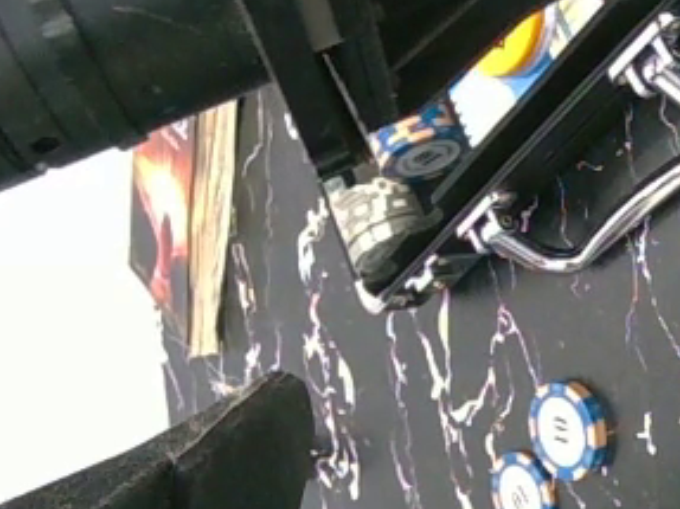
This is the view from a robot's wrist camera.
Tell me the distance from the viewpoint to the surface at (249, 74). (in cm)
around 24.4 centimetres
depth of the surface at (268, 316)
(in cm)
around 64.0 centimetres
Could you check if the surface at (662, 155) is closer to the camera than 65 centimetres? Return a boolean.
true
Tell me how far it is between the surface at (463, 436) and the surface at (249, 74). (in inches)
around 10.7 inches
